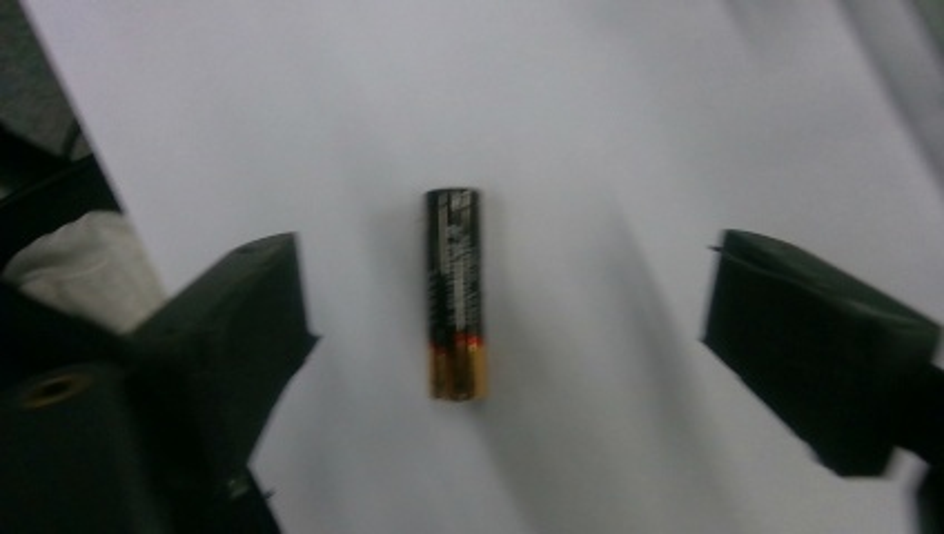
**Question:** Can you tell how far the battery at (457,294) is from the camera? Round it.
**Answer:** 11 cm

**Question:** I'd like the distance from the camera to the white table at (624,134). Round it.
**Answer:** 12 cm

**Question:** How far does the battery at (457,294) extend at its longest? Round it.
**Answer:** 5 cm

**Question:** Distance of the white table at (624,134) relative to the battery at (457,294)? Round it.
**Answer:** 6 cm

